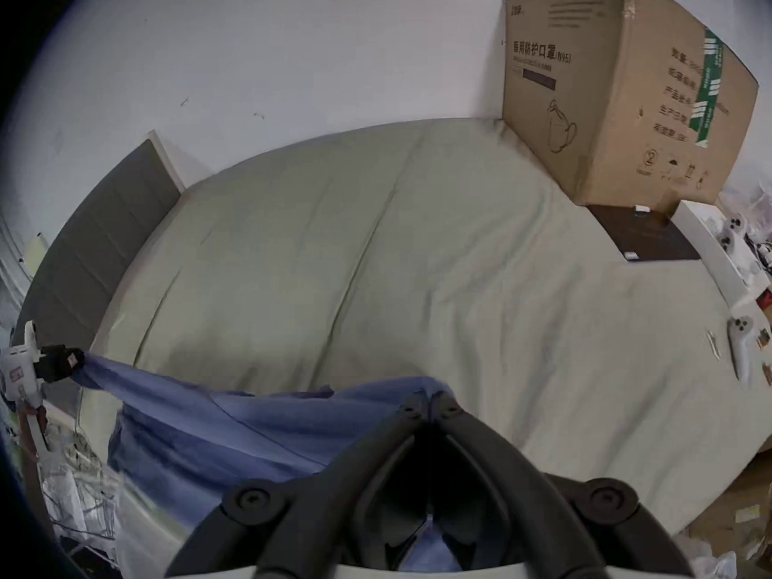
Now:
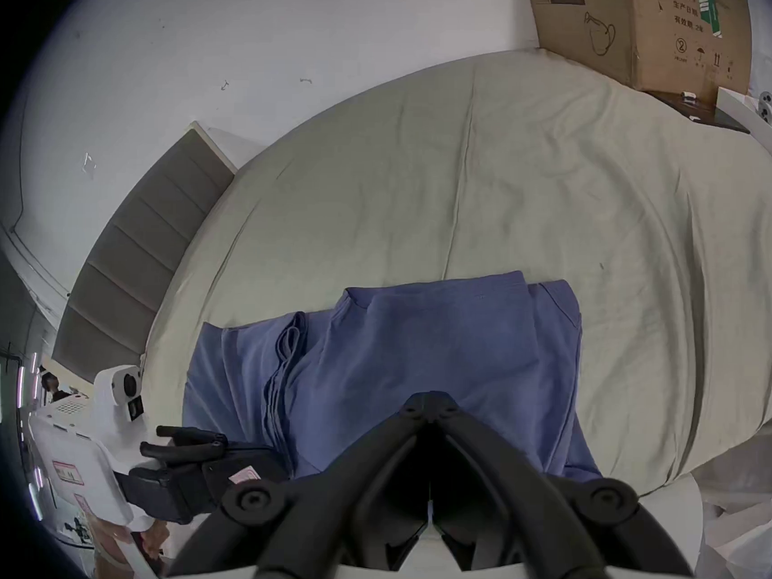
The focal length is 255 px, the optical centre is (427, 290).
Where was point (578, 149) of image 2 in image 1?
[451, 325]
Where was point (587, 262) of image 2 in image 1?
hidden
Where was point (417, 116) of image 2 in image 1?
[328, 216]
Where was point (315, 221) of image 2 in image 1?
[216, 334]
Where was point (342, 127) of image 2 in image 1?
[270, 194]
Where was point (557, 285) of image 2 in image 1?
hidden
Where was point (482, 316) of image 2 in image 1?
hidden
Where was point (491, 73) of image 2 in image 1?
[427, 158]
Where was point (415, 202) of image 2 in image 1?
[286, 358]
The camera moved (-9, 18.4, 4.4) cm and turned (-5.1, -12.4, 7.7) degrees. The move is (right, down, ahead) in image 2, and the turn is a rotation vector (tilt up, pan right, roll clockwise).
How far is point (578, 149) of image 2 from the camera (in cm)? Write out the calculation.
Match in image 1: (451, 325)
Lens distortion: too large to triangulate
Depth by eye: about 25.4 cm
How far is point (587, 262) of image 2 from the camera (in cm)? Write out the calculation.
Match in image 1: hidden, so can't triangulate
Depth by eye: about 18.4 cm
